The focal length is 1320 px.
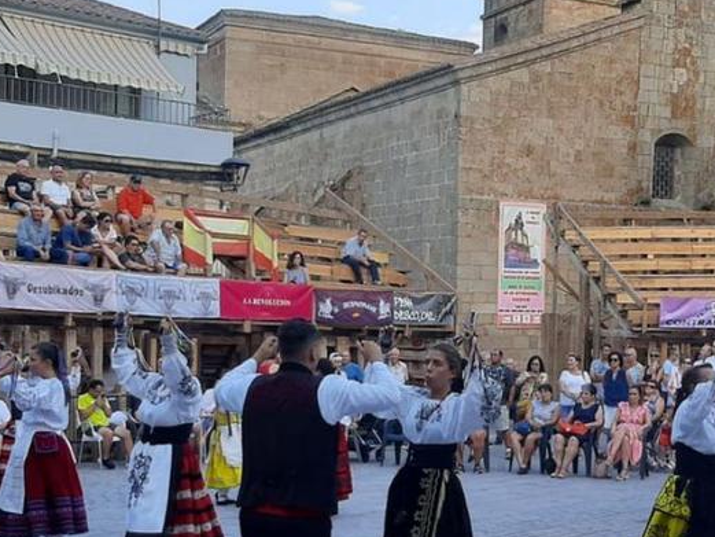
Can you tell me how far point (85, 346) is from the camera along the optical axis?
1995cm

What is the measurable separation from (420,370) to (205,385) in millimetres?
4935

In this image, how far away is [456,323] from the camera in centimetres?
2633

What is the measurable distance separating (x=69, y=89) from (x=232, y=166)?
155 inches

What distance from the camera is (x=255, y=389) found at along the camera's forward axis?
248 inches

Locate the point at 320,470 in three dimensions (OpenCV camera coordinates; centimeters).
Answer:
(-17, 95, 619)

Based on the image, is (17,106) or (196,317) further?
(17,106)

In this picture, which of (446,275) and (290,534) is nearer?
(290,534)

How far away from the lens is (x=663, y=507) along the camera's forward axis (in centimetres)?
826

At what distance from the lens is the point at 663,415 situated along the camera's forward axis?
1928 centimetres

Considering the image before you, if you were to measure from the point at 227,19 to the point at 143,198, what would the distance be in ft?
72.4

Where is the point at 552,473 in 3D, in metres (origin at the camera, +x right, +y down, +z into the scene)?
(2.82, 2.96, 18.88)

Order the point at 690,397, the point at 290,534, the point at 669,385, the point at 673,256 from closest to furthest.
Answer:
the point at 290,534
the point at 690,397
the point at 669,385
the point at 673,256

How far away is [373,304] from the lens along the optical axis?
23437 millimetres

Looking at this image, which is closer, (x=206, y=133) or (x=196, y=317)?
(x=196, y=317)

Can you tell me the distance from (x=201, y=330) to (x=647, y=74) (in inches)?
583

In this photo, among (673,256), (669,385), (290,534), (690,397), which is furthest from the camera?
(673,256)

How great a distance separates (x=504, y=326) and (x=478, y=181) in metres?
3.20

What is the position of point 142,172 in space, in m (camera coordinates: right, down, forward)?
(-4.74, -2.12, 29.71)

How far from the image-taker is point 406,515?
7435 mm

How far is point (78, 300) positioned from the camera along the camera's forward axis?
19171 millimetres

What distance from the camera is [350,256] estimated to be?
25693 millimetres

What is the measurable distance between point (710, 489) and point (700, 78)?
25.7m
